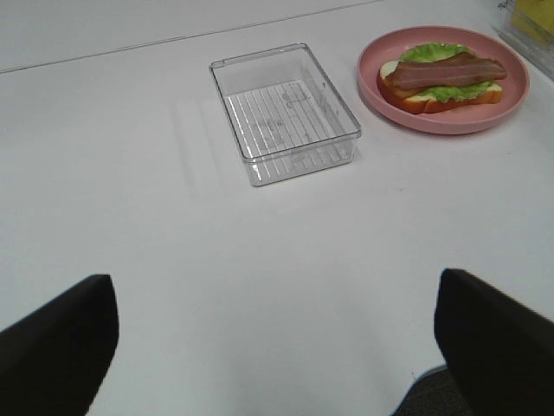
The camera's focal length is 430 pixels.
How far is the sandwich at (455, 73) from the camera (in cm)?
52.1
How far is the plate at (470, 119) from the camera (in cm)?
51.5
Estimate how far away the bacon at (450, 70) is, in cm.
55.0
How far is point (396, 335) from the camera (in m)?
0.36
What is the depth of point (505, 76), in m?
0.54
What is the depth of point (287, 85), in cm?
59.4
